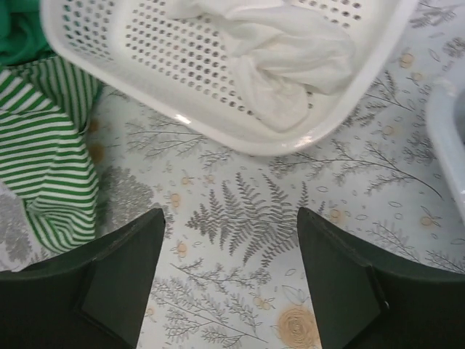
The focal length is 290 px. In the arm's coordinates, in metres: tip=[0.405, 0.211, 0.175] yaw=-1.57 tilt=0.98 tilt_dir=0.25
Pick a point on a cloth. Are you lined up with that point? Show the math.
Cloth: pixel (46, 163)
Spot straight below the gripper: (285, 205)
Offset right in the image ≈ -0.260 m
Offset up in the image ≈ 0.047 m
Image right, in the arm's axes = (cos(yaw), sin(yaw)) = (cos(-1.57), sin(-1.57)) = (0.001, -1.000)
Image up, in the arm's axes = (-sin(yaw), cos(yaw)) = (1.000, 0.001)
Move = offset right × image right + offset up × image up = -0.260 × (0.001, -1.000) + 0.047 × (1.000, 0.001) = (0.047, 0.260) m
New position = tip + move = (0.405, 0.211) + (0.047, 0.260) = (0.452, 0.471) m
Length of the move = √(0.047² + 0.260²) = 0.264 m
Lined up (within 0.02 m)? 0.264 ≥ 0.02, so no
